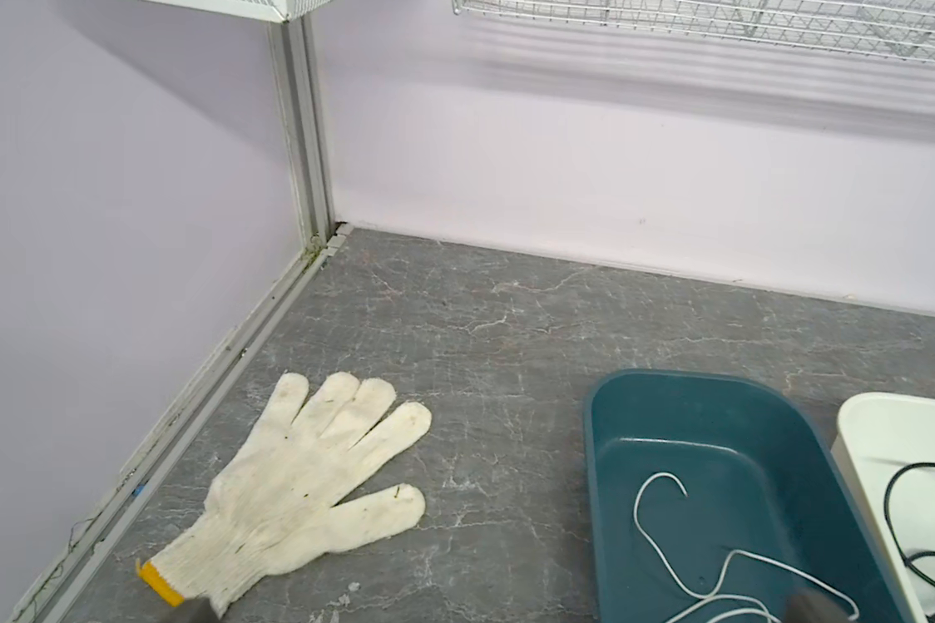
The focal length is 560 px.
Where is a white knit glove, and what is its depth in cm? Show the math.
Location: (270, 523)
Endpoints: (241, 595), (393, 389)
Span in pixels = √((393 - 241)² + (595 - 389)²) = 256 px
Real span ≈ 18.2 cm
Depth = focal length × real span / span in pixels = 560 × 18.2 / 256 = 39.8 cm
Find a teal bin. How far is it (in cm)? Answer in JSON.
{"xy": [714, 430], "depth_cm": 44.5}
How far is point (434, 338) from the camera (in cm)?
54.7
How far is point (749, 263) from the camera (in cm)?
66.2
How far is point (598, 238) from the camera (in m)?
0.680
